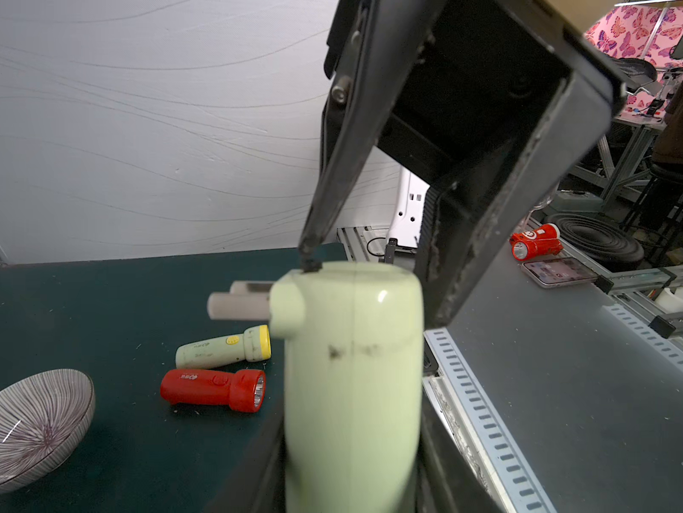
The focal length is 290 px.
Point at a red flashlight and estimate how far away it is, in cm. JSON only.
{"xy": [188, 385], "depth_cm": 35.1}
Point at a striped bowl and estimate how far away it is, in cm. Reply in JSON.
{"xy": [19, 435], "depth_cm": 30.8}
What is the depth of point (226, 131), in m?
0.566
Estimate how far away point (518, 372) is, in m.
0.426
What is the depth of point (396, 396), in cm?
6.8
